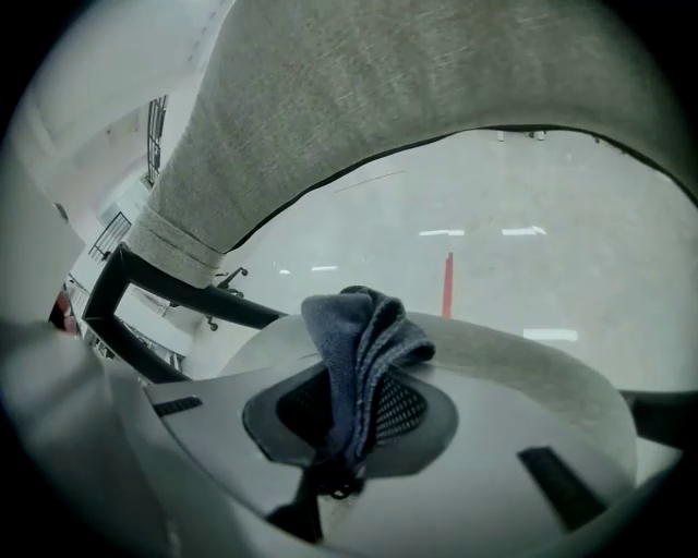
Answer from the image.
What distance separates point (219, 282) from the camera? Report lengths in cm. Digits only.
135.9

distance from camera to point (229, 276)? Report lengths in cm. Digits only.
140.0

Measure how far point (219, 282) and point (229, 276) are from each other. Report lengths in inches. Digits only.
4.9

